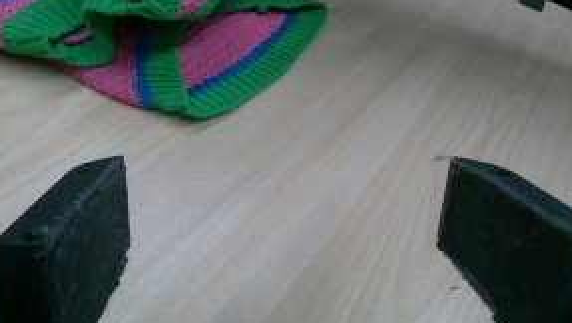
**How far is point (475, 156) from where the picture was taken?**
Point (475, 156) has a depth from the camera of 23.8 centimetres.

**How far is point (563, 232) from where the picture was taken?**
Point (563, 232) has a depth from the camera of 7.2 centimetres.

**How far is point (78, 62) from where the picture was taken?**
Point (78, 62) has a depth from the camera of 19.5 centimetres.

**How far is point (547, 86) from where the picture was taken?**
Point (547, 86) has a depth from the camera of 31.3 centimetres.

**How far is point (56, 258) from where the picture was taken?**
Point (56, 258) has a depth from the camera of 6.2 centimetres.

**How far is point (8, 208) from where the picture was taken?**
Point (8, 208) has a depth from the camera of 14.8 centimetres.

